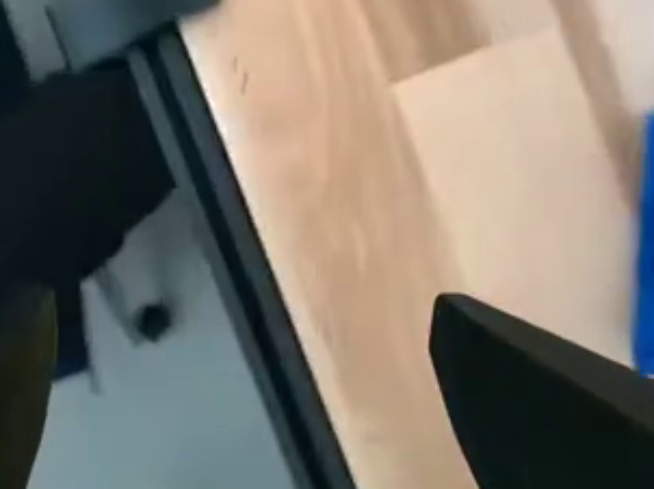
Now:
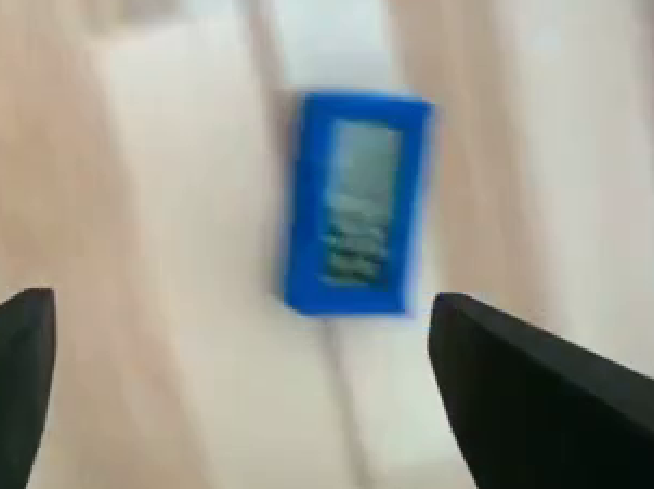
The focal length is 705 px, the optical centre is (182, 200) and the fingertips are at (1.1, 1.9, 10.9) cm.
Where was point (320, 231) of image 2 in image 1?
out of view
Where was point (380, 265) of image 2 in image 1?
out of view
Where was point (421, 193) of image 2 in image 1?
out of view
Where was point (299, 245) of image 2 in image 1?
[647, 294]
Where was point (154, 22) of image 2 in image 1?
[456, 57]
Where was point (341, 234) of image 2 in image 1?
out of view
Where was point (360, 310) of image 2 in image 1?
out of view
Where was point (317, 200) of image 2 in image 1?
out of view
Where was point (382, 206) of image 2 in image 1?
out of view
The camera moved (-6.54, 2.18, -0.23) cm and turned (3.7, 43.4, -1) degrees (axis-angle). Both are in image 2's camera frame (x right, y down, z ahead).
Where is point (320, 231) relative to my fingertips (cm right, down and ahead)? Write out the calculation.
Same point in image 1: out of view, so can't triangulate
Depth by eye ≈ 19.3 cm
Right of the camera = (x - centre x) × depth / focal length = (320 - 182) × 19.3 / 705 = 3.8 cm
Down from the camera = (y - centre y) × depth / focal length = (231 - 200) × 19.3 / 705 = 0.8 cm
From the fingertips = (right, down, depth) - fingertips = (3.8, 0.8, 19.3) - (1.1, 1.9, 10.9) = (2.7, -1.1, 8.4) cm
Is that point where the fingertips would close? no
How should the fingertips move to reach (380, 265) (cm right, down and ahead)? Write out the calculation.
Same point in image 1: out of view, so can't triangulate
Depth by eye ≈ 19.7 cm
Right of the camera = (x - centre x) × depth / focal length = (380 - 182) × 19.7 / 705 = 5.5 cm
Down from the camera = (y - centre y) × depth / focal length = (265 - 200) × 19.7 / 705 = 1.8 cm
From the fingertips = (right, down, depth) - fingertips = (5.5, 1.8, 19.7) - (1.1, 1.9, 10.9) = (4.4, -0.1, 8.8) cm
Is that point where the fingertips would close? no
